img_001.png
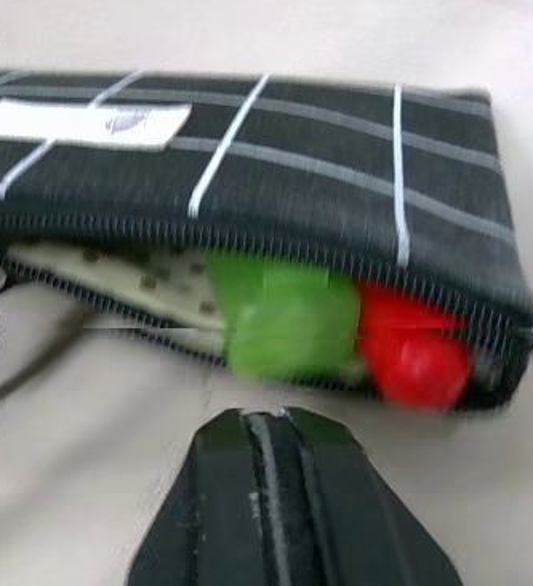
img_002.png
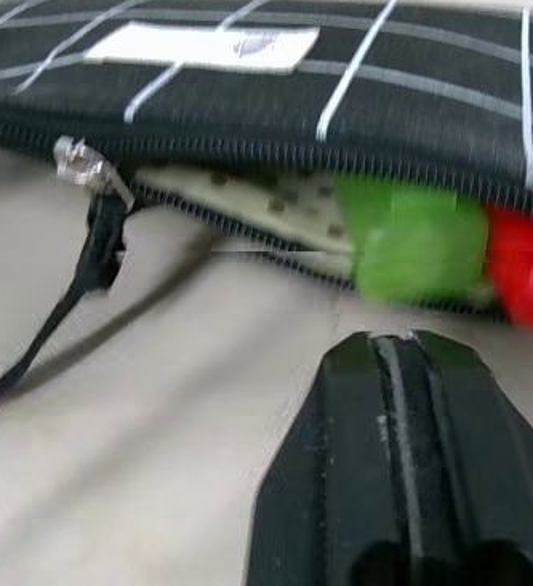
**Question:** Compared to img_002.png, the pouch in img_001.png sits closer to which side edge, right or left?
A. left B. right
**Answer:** A.

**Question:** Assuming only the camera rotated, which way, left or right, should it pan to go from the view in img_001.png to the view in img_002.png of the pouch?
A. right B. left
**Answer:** B.

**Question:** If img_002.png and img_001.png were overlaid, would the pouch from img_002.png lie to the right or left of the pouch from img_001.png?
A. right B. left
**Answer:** A.

